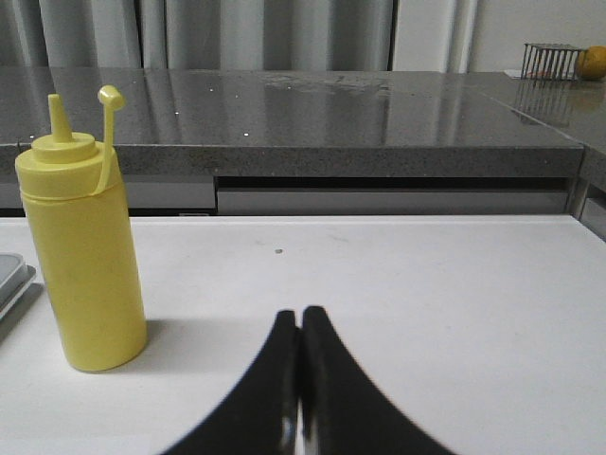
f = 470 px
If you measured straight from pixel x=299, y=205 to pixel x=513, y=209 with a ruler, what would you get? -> 0.283 meters
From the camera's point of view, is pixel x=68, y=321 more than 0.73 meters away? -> No
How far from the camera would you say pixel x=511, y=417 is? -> 0.323 meters
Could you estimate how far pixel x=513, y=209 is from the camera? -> 0.620 meters
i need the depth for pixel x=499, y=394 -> 0.341 meters
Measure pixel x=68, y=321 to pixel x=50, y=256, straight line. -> 0.055 meters
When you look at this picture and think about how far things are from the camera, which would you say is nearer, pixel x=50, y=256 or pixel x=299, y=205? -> Pixel x=50, y=256
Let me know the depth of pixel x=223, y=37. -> 1.143 meters
